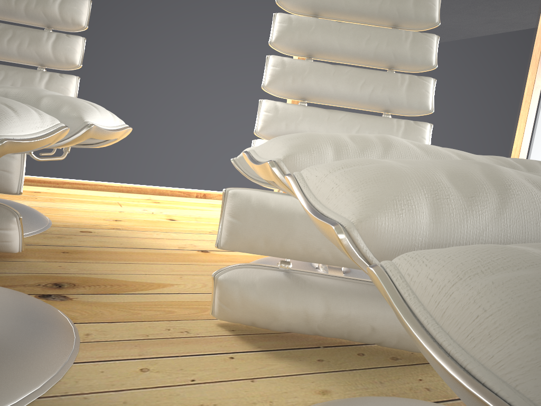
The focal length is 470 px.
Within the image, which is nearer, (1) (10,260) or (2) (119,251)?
(1) (10,260)

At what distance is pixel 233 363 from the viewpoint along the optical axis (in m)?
0.85

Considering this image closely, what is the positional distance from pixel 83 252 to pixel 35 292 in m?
0.33

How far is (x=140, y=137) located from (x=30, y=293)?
4.85ft

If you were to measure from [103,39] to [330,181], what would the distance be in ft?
7.29

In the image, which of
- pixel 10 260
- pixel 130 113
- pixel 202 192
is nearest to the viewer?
pixel 10 260

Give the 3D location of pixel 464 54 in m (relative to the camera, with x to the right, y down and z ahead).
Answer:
(1.29, -0.89, 3.11)

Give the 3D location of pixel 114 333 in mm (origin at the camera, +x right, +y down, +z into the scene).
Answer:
(-298, 277, 896)

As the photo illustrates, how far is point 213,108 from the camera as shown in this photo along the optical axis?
2.53 meters

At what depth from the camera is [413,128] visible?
147 cm

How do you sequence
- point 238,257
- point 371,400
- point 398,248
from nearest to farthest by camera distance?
point 398,248
point 371,400
point 238,257

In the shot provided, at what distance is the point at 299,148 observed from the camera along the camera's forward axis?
1.50 ft

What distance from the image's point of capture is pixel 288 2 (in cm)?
160

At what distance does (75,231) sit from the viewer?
1562 millimetres

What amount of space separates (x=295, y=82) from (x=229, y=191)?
71 centimetres

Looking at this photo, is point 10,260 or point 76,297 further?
point 10,260

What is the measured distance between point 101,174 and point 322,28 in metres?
1.39

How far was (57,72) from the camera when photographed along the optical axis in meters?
2.21

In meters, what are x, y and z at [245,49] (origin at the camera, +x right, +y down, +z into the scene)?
(-0.13, -0.76, 2.54)

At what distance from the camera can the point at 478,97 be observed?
3221 mm

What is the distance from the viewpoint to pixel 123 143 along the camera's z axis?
7.82 ft

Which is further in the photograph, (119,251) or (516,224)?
(119,251)

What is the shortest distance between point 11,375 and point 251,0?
225 centimetres
